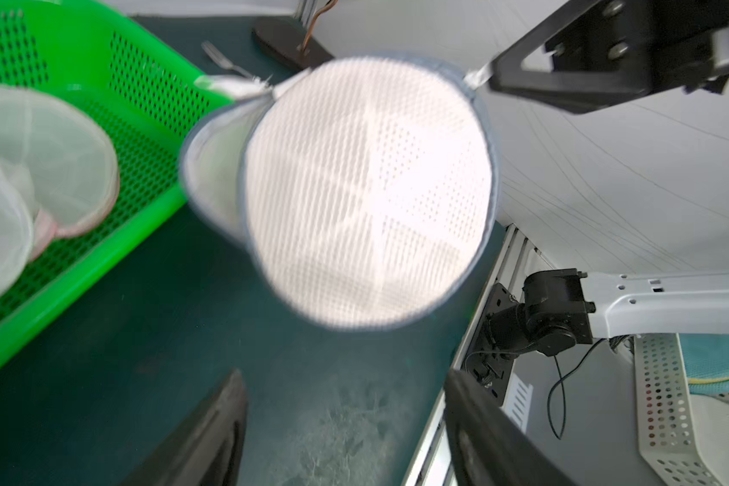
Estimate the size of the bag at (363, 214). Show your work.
Actual size ≈ 14.0 cm
Endpoints: (300, 73), (411, 320)
Apparent size = √((411 - 300)² + (320 - 73)²) = 271 px
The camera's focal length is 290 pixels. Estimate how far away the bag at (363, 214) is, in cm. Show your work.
Depth = focal length · actual size / apparent size = 290 · 14.0 / 271 = 15.0 cm
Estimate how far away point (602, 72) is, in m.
0.159
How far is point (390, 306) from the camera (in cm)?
15.0
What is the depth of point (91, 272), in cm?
19.9
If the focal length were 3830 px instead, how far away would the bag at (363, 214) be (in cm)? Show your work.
Depth = focal length · actual size / apparent size = 3830 · 14.0 / 271 = 197.9 cm
